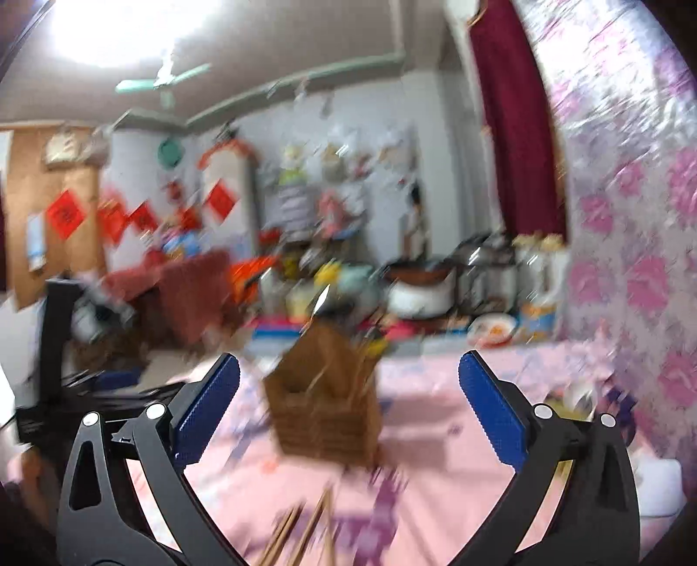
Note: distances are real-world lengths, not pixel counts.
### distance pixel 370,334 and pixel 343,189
6.2 ft

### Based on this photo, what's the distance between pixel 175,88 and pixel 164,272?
5.4 ft

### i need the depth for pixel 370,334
2.5 ft

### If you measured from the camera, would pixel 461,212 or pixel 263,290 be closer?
pixel 263,290

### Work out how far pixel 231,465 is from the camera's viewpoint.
1.0 ft

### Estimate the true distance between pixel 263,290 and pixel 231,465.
2.8 ft

